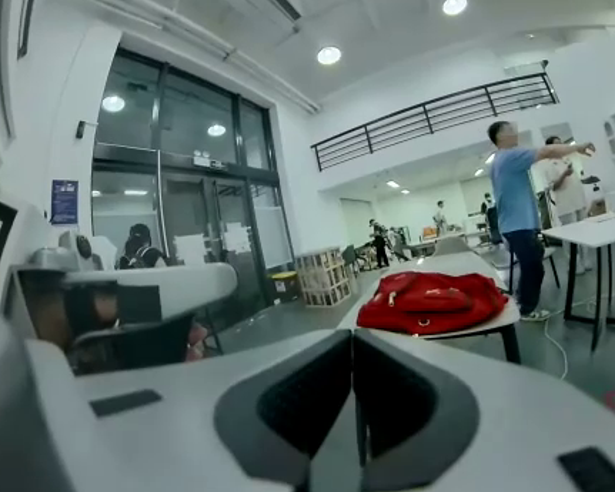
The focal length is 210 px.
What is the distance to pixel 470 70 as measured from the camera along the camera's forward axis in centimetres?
316.9

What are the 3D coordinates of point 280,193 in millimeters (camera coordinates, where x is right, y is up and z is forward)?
(-644, 1208, 4944)

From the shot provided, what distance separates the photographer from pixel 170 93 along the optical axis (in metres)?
3.036

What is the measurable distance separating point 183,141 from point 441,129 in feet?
17.091

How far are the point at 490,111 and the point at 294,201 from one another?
4939mm

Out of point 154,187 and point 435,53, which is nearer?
point 154,187

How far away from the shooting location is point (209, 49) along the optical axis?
302.8 centimetres

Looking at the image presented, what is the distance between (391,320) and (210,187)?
3702mm

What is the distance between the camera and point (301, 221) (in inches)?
195.36

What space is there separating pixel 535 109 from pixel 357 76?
4602mm

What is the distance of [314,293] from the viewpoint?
11.562 ft

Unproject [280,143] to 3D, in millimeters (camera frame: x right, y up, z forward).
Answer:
(-688, 2358, 4730)

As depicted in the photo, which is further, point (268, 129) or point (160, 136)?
point (268, 129)

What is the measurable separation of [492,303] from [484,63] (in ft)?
20.127

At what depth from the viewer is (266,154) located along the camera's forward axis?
487.3 cm

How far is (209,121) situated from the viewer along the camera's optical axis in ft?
12.098

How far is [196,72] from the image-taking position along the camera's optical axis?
3248 mm

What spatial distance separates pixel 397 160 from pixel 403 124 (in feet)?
3.144

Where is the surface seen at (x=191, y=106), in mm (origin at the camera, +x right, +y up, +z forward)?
(-2222, 2466, 3383)

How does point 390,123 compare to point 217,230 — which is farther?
point 390,123

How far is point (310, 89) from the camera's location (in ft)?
17.514
